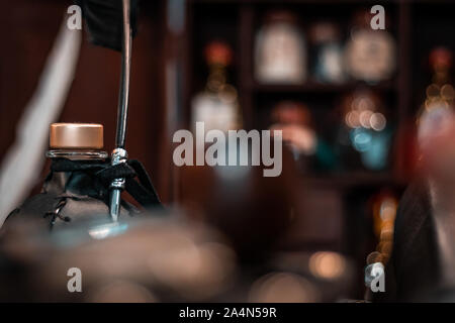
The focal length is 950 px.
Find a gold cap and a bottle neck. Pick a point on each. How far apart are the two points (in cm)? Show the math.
Gold cap: pixel (76, 135), depth: about 55.2 cm
Bottle neck: pixel (77, 154), depth: about 56.5 cm
Gap in the image plane: about 1.1 cm
Depth gap = 56.5 - 55.2 = 1.3 cm
Total distance = sqrt(gap in the image plane^2 + depth gap^2) = sqrt(1.1^2 + 1.3^2) = 1.7 cm
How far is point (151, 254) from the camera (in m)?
0.468
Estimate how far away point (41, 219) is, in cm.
53.2
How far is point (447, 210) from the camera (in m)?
0.518
